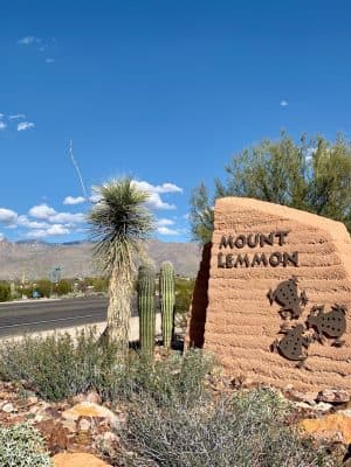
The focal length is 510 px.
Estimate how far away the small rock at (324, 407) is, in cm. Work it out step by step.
Opposite edges: (313, 405), (331, 408)
Real size ≈ 24.6 cm
Size in the image = sqrt((331 - 313)^2 + (408 - 405)^2) = 18 px
Distance = focal length * real size / size in the image = 510 * 24.6 / 18 = 697.0 cm
